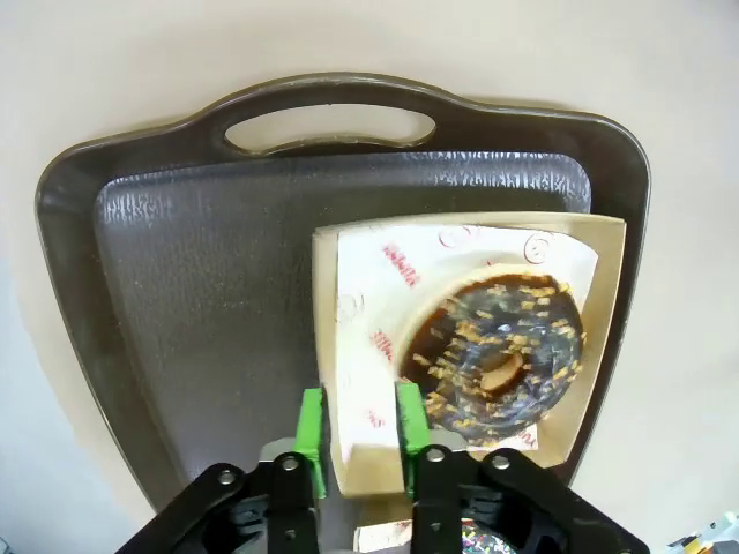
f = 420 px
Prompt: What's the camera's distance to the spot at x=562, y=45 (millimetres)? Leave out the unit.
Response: 157

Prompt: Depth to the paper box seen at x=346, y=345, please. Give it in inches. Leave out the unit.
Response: 6.6

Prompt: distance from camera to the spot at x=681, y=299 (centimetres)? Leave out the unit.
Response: 21.3

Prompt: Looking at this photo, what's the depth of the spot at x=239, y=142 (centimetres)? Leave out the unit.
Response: 16.7

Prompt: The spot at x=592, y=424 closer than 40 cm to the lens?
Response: yes

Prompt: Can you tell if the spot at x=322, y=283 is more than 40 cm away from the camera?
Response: no

